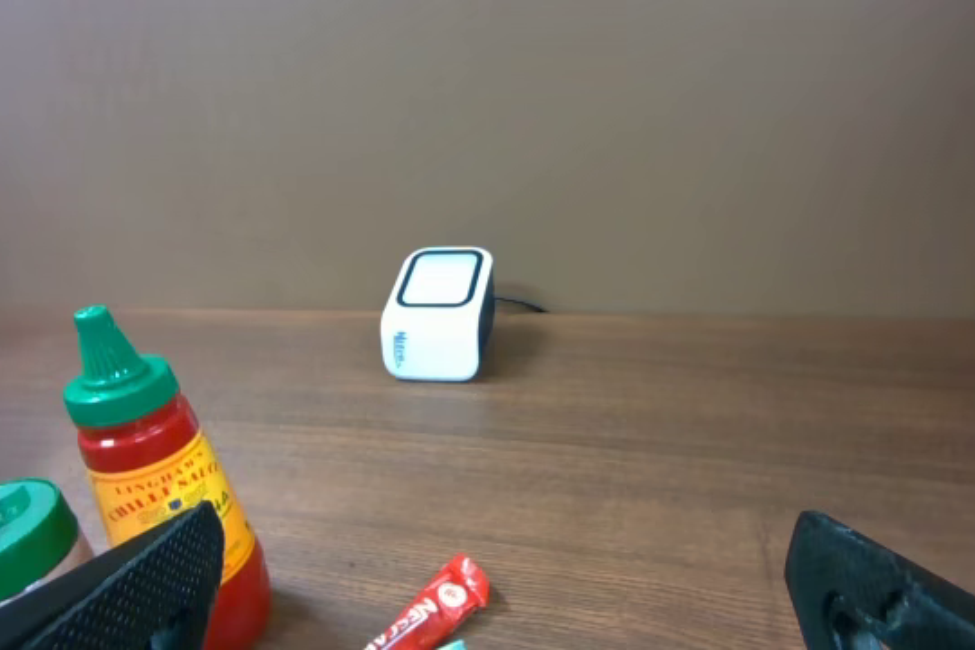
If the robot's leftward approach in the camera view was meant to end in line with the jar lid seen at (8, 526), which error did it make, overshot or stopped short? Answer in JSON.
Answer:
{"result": "stopped short"}
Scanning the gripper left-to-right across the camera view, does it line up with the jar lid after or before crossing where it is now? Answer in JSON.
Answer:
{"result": "before"}
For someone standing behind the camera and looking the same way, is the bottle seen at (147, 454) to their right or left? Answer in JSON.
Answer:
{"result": "left"}
